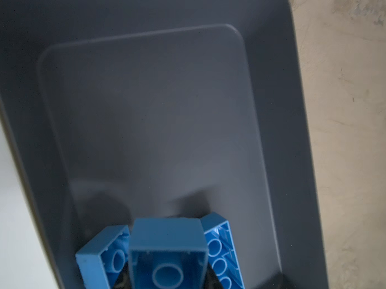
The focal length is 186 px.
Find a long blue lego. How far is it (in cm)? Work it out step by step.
Location: (166, 259)
Edges: (129, 275), (205, 275)
Size in the image = 205 − 129 = 76 px
True size ≈ 3.0 cm
Depth = focal length × true size ÷ size in the image = 186 × 3.0 ÷ 76 = 7.3 cm
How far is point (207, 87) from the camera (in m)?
0.159
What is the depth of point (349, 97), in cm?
20.9
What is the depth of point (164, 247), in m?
0.071
